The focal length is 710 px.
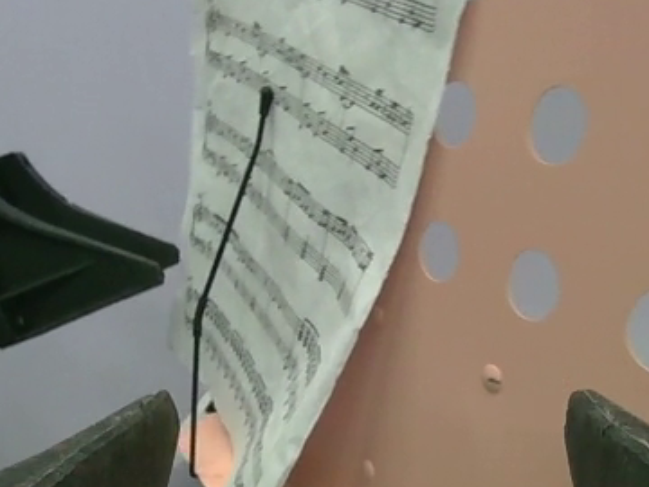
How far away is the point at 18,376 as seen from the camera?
2.751 ft

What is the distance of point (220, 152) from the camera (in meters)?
0.386

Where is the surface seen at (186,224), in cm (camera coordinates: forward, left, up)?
(43.1, 8.1, 1.0)

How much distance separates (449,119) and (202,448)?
256 mm

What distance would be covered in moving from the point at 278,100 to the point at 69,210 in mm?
193

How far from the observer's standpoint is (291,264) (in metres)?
0.324

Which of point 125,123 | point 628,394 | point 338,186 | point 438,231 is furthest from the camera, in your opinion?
point 125,123

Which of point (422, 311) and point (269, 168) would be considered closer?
point (422, 311)

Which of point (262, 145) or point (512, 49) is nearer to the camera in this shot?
point (512, 49)

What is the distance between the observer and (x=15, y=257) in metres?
0.370

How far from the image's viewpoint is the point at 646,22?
0.159 meters

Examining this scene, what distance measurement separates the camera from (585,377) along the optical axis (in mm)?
176

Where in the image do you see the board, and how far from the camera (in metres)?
[534, 372], 0.193 metres

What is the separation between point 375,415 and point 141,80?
688 millimetres

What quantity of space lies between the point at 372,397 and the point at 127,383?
0.718 m

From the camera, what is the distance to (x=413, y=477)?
25.0 cm

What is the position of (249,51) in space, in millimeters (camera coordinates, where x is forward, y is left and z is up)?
(352, 35, 91)

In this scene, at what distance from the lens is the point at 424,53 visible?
0.232 m
